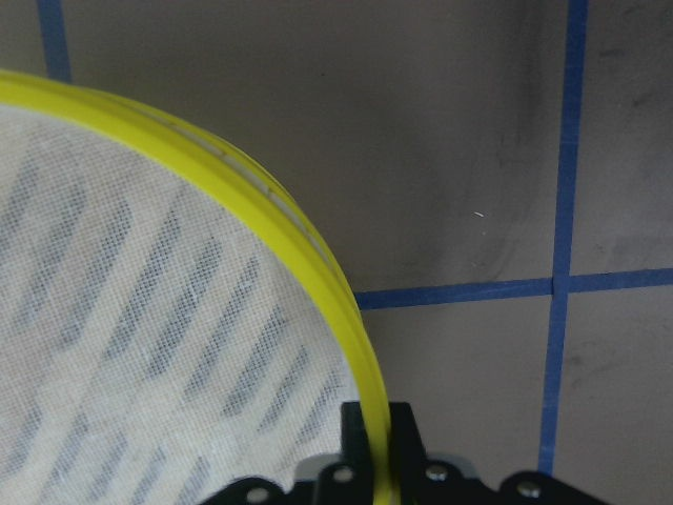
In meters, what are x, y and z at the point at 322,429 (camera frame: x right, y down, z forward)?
(-0.007, 0.063, 0.169)

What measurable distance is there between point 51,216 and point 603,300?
0.879 ft

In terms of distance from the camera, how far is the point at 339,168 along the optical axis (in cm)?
23.7

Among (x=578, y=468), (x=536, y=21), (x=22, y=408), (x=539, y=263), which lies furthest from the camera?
(x=578, y=468)

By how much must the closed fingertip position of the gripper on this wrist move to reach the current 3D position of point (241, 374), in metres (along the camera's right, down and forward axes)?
(-0.046, -0.017, 0.008)

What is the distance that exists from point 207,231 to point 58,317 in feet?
0.186

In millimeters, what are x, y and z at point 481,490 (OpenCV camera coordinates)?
(31, 54, 109)

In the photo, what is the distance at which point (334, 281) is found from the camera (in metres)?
0.123

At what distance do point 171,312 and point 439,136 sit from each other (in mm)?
150

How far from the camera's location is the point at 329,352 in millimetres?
161

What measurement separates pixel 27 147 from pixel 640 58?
26.8 cm

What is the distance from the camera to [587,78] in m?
0.240

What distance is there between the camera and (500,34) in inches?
9.06

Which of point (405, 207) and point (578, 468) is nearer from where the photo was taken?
point (405, 207)

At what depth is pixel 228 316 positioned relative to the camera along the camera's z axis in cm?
16.3

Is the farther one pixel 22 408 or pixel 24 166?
pixel 22 408

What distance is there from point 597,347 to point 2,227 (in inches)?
11.38

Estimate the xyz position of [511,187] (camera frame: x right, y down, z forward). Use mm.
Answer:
(86, -32, 249)

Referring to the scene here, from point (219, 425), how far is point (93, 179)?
0.092 meters

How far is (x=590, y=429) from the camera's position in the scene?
291 millimetres

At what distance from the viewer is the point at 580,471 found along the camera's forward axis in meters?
0.298

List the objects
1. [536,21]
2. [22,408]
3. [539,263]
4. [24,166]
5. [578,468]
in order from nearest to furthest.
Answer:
1. [24,166]
2. [22,408]
3. [536,21]
4. [539,263]
5. [578,468]

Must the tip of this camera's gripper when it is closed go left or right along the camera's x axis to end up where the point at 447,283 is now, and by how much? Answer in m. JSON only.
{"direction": "right", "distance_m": 0.045}

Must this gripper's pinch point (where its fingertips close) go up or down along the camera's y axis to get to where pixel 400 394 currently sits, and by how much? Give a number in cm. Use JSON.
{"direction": "down", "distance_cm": 2.0}

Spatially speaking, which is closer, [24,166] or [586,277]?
[24,166]

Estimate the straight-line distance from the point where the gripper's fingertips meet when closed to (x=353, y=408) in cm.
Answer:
1.4

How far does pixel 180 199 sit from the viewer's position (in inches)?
5.93
